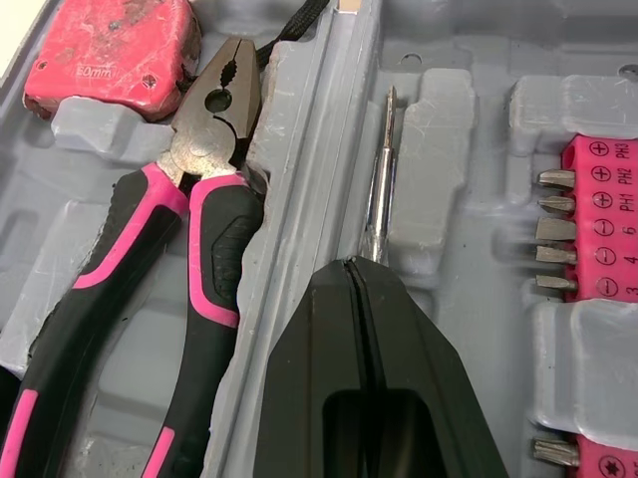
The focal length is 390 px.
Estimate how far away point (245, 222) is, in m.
0.114
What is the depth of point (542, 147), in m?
0.112
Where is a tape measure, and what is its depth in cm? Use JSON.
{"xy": [111, 50], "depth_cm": 14.2}
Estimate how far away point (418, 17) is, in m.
0.138
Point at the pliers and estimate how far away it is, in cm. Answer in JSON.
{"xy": [200, 200], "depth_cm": 11.4}
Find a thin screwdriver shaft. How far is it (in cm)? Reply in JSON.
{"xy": [380, 194], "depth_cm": 11.3}
